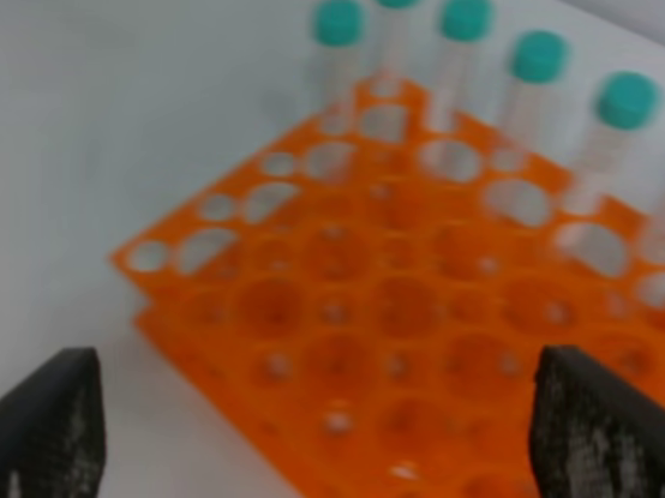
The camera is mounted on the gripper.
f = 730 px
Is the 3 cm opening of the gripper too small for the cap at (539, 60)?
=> No
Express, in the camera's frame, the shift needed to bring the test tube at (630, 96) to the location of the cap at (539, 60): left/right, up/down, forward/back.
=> Left by 2.9 cm; up by 1.5 cm; forward by 1.1 cm
